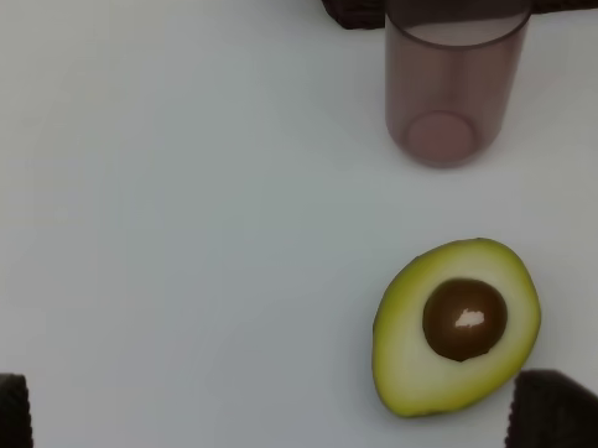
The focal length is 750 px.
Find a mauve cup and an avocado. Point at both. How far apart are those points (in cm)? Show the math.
Mauve cup: pixel (457, 8), depth ~ 32.6 cm
Avocado: pixel (457, 323), depth ~ 29.0 cm
Gap across the image ~ 13.1 cm
Depth gap = 32.6 - 29.0 = 3.6 cm
Distance = sqrt(gap across the image**2 + depth gap**2) = sqrt(13.1**2 + 3.6**2) = 13.6 cm
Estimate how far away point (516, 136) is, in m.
0.39
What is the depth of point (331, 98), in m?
0.42
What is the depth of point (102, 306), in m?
0.36
